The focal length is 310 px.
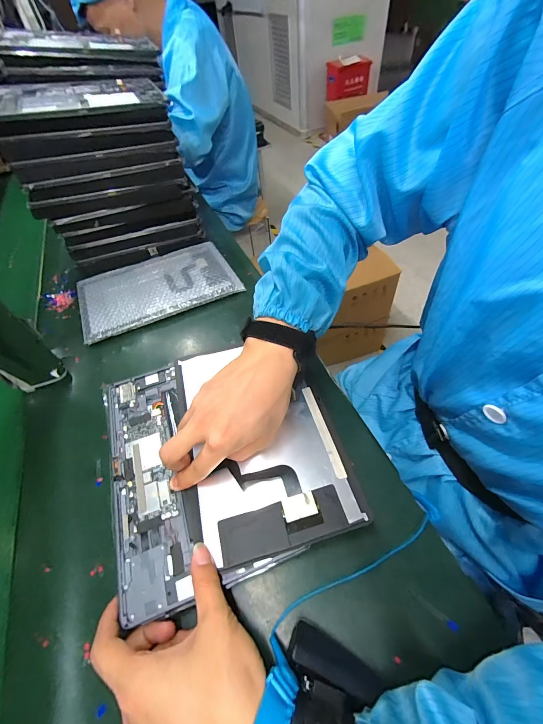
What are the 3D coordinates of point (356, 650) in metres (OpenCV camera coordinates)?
(0.070, 0.236, 0.250)

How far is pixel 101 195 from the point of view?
20.41 inches

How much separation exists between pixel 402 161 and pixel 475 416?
25.1cm

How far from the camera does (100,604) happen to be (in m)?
0.28

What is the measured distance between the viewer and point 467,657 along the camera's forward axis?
247 mm

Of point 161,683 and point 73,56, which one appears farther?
point 73,56

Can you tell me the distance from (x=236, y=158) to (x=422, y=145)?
1.02m

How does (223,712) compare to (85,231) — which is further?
(85,231)

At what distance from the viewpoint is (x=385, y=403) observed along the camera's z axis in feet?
1.59

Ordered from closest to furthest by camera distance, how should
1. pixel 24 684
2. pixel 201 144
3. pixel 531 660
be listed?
1. pixel 531 660
2. pixel 24 684
3. pixel 201 144

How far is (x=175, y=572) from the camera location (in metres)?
0.27

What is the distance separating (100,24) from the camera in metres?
0.85

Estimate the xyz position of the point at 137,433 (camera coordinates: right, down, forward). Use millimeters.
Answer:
(-156, 84, 356)

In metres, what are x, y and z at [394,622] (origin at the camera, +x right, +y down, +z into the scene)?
(0.104, 0.221, 0.258)

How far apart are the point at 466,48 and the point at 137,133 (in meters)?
0.46

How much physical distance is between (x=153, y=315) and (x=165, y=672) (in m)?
0.43

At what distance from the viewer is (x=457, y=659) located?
0.25 m

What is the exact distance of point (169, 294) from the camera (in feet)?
1.74

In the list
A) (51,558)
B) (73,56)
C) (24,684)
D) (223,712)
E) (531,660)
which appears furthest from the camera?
(73,56)

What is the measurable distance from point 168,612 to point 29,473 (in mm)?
229

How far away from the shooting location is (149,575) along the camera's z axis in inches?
10.58

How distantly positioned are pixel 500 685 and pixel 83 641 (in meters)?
0.32

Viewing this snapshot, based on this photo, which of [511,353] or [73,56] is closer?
[511,353]
